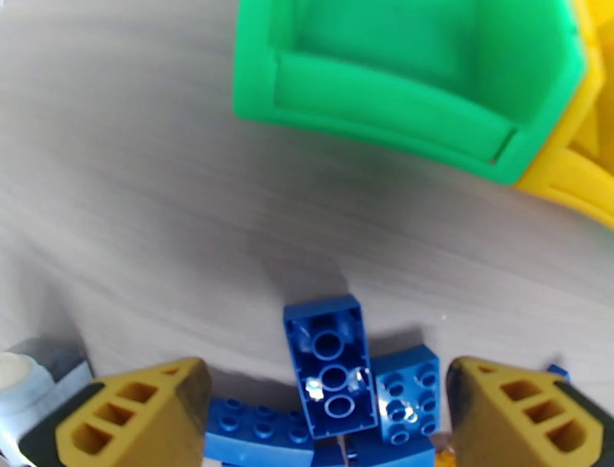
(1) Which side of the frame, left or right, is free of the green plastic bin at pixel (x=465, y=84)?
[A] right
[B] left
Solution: B
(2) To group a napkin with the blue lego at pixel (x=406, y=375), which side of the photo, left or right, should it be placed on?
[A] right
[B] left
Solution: A
